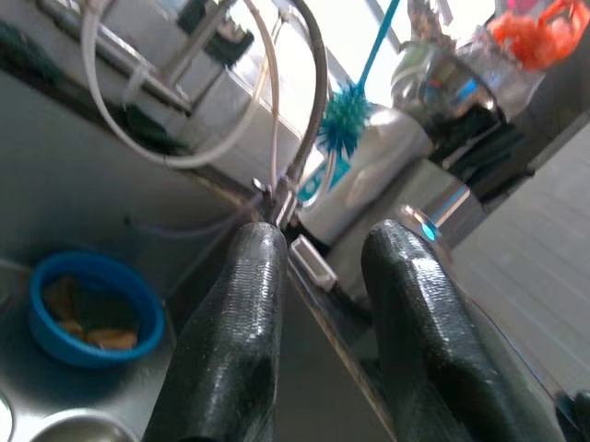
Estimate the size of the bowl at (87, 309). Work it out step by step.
True size ~ 15.6 cm
Edges: (30, 309), (161, 309)
Size in pixels = 161 - 30 = 131 px
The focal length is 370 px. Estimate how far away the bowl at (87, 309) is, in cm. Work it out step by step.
Depth = focal length * true size / size in pixels = 370 * 15.6 / 131 = 44.1 cm
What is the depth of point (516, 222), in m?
0.715
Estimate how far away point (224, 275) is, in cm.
7.3
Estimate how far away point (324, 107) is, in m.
0.399
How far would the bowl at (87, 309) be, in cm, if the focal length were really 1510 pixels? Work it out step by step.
Depth = focal length * true size / size in pixels = 1510 * 15.6 / 131 = 179.8 cm
